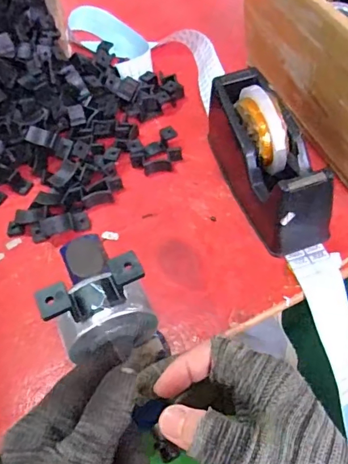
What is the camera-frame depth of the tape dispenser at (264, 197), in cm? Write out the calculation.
Edges: (219, 75), (318, 244)
Physical size across the view ≈ 21.7 cm
Apparent size = √((318 - 219)² + (244 - 75)²) = 196 px
Focal length ≈ 450 px
Depth = focal length × physical size / apparent size = 450 × 21.7 / 196 = 49.8 cm
